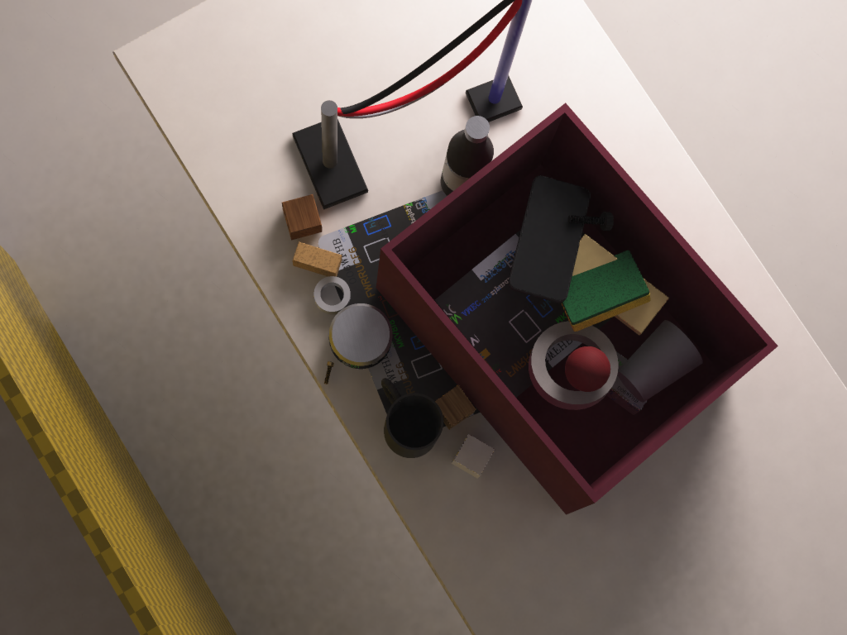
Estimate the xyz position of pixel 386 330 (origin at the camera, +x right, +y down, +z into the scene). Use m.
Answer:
(-0.049, 0.017, 1.924)

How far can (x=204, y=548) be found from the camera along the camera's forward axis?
2.51 meters

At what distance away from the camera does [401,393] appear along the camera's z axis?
1.94 m

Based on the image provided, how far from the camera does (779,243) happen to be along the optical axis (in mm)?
2679

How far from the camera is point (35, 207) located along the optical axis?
260.9cm

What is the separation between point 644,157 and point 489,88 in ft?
0.79

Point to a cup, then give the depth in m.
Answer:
(659, 362), 1.861 m

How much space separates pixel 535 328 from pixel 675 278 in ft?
0.64

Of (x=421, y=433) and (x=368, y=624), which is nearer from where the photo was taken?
(x=421, y=433)

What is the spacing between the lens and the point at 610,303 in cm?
180.0

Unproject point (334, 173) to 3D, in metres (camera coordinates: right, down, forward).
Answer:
(-0.122, -0.199, 1.985)

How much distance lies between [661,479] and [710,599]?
171 mm

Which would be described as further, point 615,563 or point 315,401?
point 315,401

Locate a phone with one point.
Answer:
[548,240]

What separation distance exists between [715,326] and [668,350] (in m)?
0.07

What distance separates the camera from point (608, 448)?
1.94 m

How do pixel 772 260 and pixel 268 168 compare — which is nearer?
pixel 268 168

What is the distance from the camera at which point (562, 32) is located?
2061 mm

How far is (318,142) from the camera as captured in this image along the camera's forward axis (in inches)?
78.43
